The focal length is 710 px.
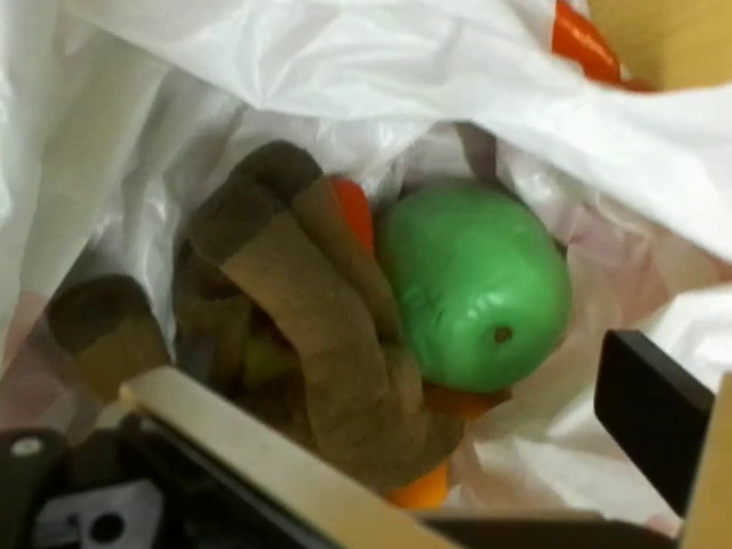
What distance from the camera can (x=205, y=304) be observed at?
0.794 feet

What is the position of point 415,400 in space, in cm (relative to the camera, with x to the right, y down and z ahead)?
(1.6, 4.3, 24.7)

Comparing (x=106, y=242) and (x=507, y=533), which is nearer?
(x=507, y=533)

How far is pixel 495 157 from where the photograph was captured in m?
0.29

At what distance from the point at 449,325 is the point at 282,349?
6.4cm

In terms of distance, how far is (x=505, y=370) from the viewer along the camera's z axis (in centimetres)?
28.0

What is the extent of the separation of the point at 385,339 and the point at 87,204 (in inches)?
4.34

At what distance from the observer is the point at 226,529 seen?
0.09 meters

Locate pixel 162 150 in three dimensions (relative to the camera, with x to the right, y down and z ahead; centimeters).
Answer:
(-7.3, -4.5, 24.8)

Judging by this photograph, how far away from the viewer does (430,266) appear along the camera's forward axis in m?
0.27

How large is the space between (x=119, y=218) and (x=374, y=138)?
9.9 cm

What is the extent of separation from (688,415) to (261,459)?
3.27 inches

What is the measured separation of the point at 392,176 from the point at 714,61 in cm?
14.9

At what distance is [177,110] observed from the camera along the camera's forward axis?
0.809 ft

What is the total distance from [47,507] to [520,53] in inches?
8.01

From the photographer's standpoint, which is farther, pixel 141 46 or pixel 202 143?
pixel 202 143

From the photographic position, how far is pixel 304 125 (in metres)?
0.26

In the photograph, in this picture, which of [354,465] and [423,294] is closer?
[354,465]

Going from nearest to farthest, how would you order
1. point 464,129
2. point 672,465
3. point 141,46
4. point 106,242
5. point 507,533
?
point 507,533 < point 672,465 < point 141,46 < point 106,242 < point 464,129

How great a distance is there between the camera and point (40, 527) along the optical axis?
0.299ft

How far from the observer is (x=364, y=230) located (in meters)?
0.27

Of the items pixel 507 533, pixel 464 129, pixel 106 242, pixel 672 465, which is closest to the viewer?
pixel 507 533

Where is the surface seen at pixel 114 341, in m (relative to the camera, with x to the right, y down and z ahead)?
(-0.084, 0.023, 0.231)
